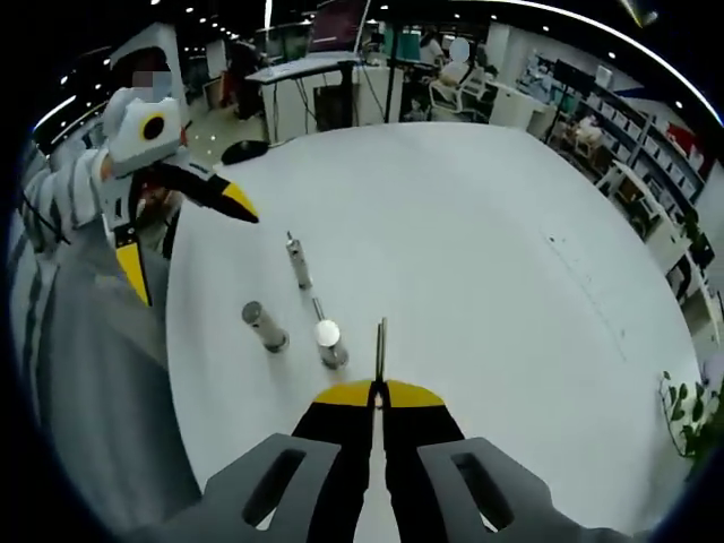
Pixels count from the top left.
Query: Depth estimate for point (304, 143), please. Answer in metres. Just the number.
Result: 0.457
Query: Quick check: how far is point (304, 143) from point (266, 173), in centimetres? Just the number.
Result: 13.7
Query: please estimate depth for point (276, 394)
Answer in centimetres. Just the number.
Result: 18.6
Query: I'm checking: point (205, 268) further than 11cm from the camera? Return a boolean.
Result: True
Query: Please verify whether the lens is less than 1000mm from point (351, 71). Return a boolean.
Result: True
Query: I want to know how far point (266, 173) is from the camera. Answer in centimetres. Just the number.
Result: 38.3
